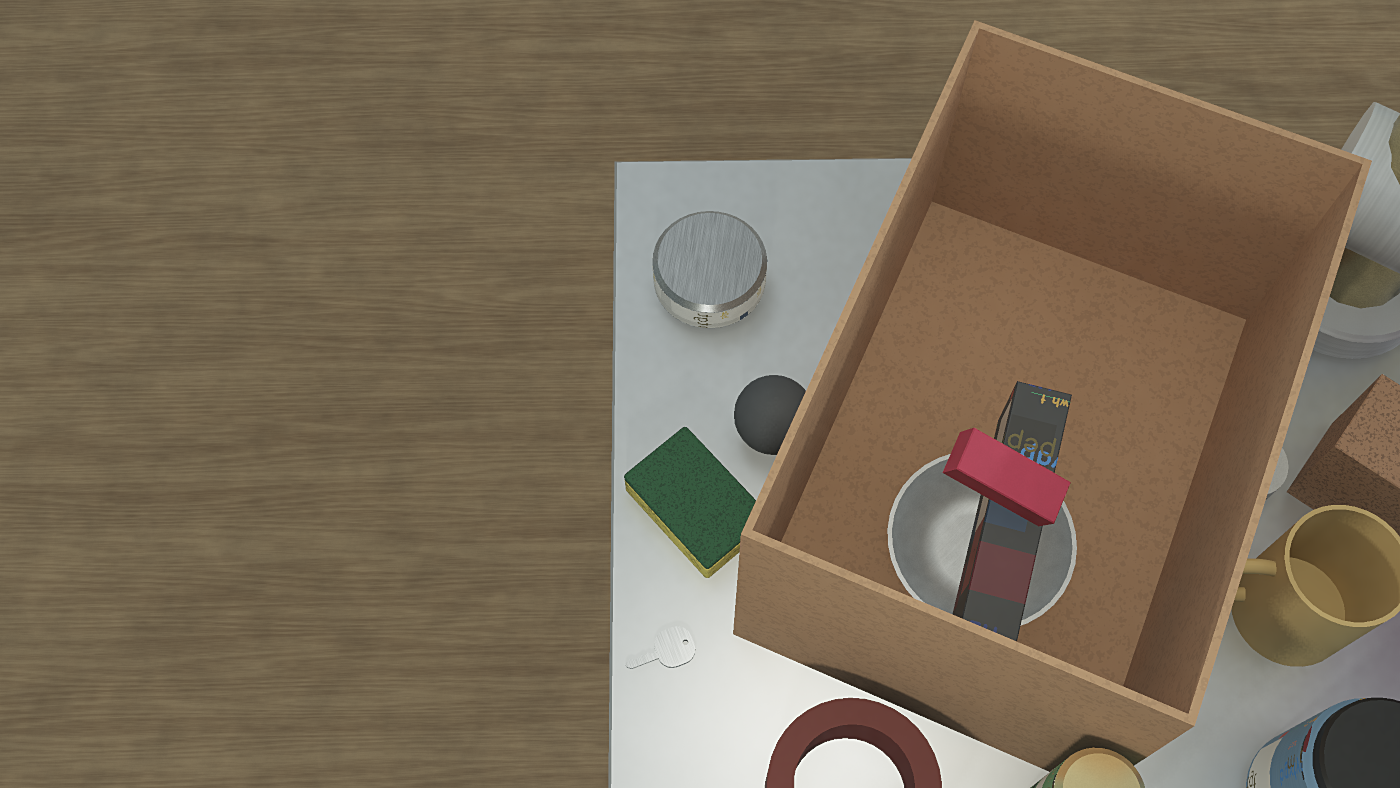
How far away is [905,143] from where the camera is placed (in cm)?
202.4

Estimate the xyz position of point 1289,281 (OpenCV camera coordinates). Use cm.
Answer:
(39.6, -7.6, 102.0)

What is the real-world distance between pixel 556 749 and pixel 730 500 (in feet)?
2.477

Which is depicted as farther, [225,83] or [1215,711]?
[225,83]

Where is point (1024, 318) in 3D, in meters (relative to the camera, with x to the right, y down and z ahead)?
(0.243, -0.056, 1.135)

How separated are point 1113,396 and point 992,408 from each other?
9.0cm

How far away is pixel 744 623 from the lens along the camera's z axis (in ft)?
3.295

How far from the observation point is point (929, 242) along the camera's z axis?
1.161 metres

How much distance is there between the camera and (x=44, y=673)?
1741 millimetres

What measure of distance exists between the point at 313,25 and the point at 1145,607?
1.499 meters

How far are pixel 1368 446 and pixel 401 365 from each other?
1211 mm

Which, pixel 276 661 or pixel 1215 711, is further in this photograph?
pixel 276 661

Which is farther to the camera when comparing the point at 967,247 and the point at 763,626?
the point at 967,247

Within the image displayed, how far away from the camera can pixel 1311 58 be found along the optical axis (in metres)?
2.078

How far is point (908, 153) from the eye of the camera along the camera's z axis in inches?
79.44

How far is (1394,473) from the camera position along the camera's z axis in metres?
0.993

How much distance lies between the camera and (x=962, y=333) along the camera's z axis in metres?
1.130
